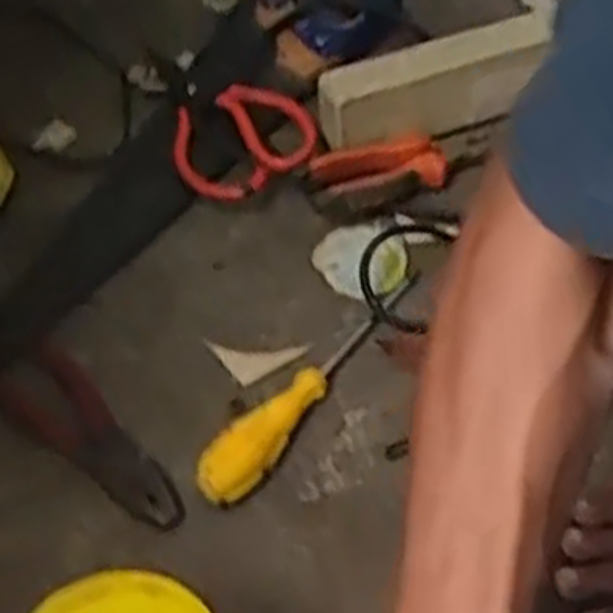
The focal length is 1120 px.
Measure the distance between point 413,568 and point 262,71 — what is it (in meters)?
0.55

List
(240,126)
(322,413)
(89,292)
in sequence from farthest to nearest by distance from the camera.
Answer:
(240,126)
(89,292)
(322,413)

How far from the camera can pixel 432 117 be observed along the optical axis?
0.82 m

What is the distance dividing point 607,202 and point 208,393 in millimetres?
377

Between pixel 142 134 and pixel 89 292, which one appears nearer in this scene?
pixel 89 292

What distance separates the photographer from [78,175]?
82.3cm

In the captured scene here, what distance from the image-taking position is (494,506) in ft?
1.31

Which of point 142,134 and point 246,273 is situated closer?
point 246,273

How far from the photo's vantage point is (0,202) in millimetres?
772

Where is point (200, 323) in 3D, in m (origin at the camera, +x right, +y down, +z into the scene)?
(-0.069, 0.012, 0.737)

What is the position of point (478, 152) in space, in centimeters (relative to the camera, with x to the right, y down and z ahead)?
(12.5, -11.2, 82.5)

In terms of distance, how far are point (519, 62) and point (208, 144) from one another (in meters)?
0.23

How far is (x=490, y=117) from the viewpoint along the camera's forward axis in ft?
2.74

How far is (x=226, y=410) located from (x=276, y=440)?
50 millimetres

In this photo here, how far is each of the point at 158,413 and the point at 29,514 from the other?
0.10 m

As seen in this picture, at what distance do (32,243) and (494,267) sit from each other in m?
0.44

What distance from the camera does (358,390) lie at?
69.7 centimetres

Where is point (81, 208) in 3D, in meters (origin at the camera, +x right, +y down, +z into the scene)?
(-0.160, -0.069, 0.802)

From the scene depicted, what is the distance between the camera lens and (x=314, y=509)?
0.65 m

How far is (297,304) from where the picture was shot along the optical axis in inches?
29.79

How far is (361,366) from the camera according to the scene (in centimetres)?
70.6

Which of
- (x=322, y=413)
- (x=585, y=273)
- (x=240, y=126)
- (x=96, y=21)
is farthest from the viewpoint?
(x=96, y=21)

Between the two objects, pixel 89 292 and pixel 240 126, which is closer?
pixel 89 292
